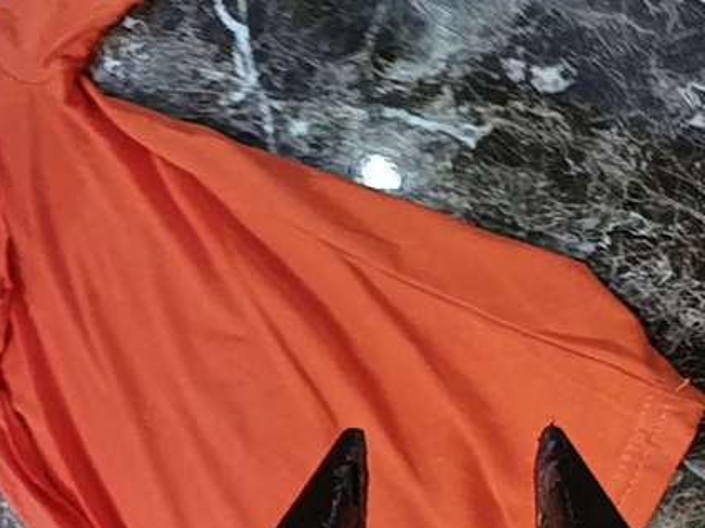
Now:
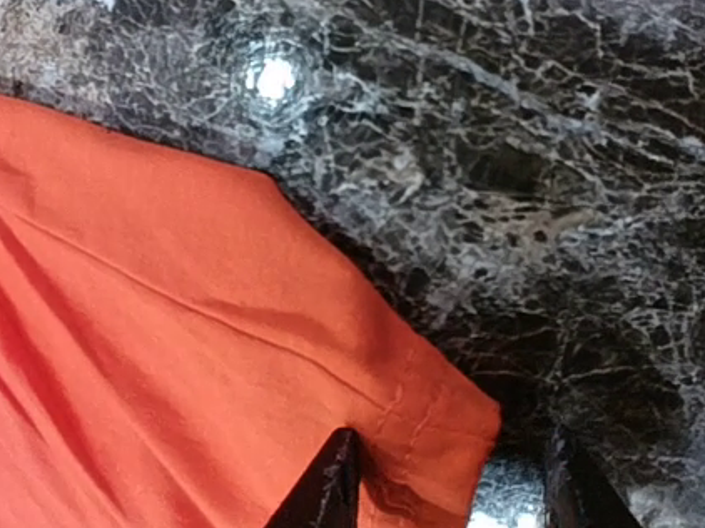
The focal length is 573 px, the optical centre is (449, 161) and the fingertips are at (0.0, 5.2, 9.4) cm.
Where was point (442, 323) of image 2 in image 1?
[673, 351]
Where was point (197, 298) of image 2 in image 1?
[536, 329]
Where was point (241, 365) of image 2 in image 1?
[562, 368]
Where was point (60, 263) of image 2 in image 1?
[416, 305]
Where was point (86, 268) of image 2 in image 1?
[441, 309]
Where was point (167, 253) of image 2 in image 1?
[517, 302]
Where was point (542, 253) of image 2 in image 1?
out of view
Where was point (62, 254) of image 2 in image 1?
[420, 300]
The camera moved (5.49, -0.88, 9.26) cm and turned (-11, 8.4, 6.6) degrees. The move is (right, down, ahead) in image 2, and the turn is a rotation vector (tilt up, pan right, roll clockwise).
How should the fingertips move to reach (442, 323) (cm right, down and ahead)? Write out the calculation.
Same point in image 1: (673, 351)
Lens distortion: too large to triangulate
Depth ~ 10.3 cm
Right of the camera = (x - centre x) * depth / focal length = (442 - 449) * 10.3 / 573 = -0.1 cm
Down from the camera = (y - centre y) * depth / focal length = (323 - 161) * 10.3 / 573 = 2.9 cm
Offset = (right, down, depth) - fingertips = (-0.1, 2.9, 10.3) - (0.0, 5.2, 9.4) = (-0.1, -2.3, 0.9) cm
Is that point where the fingertips would close? no
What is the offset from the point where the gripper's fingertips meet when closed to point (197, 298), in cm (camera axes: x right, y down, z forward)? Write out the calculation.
Same point in image 1: (536, 329)
Lens distortion: too large to triangulate
Depth ~ 10.6 cm
Right of the camera ~ -5.1 cm
Down from the camera ~ 2.8 cm
Offset = (right, down, depth) - fingertips = (-5.1, 2.8, 10.6) - (0.0, 5.2, 9.4) = (-5.1, -2.4, 1.2) cm
Is that point where the fingertips would close? no
